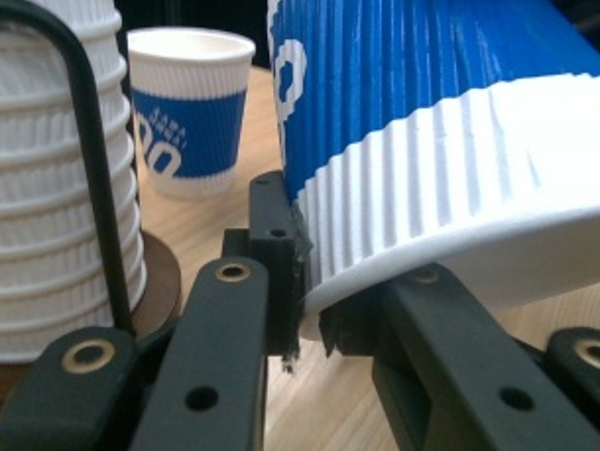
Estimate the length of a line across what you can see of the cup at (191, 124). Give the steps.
Physical size: about 11.3 cm
Edges: (191, 28), (191, 197)
Size in the image = 197 - 28 = 169 px
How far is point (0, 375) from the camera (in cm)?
14.6
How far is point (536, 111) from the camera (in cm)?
7.3
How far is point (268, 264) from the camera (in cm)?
8.4
